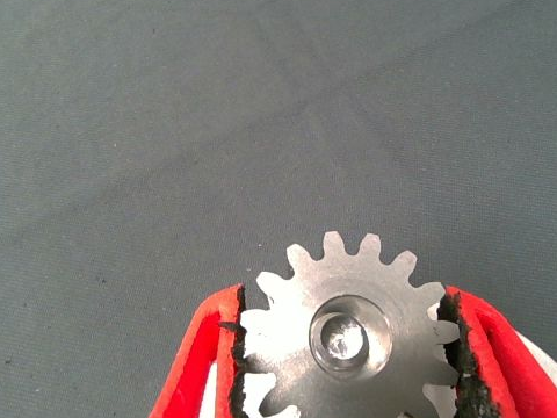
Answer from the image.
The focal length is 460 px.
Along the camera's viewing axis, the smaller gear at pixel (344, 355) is 3.1 in out.
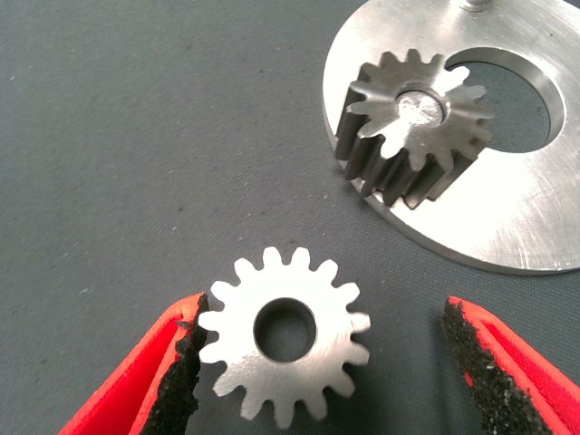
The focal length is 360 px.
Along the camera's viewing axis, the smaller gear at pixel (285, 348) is 4.3 in out.
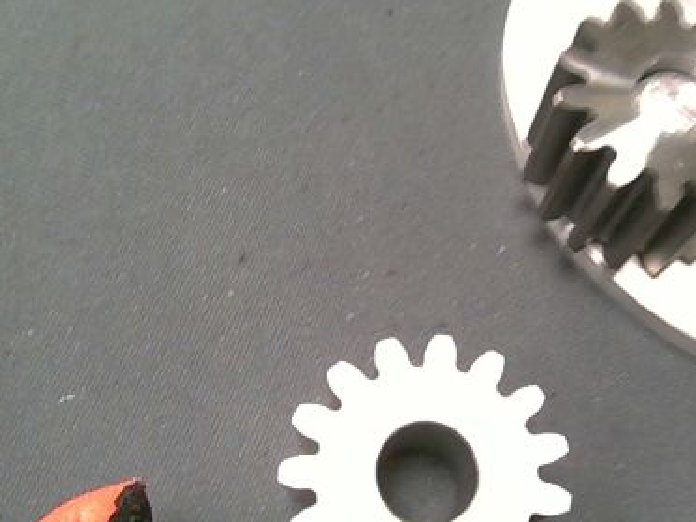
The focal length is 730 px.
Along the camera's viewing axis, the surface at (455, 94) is 6.4 in out.
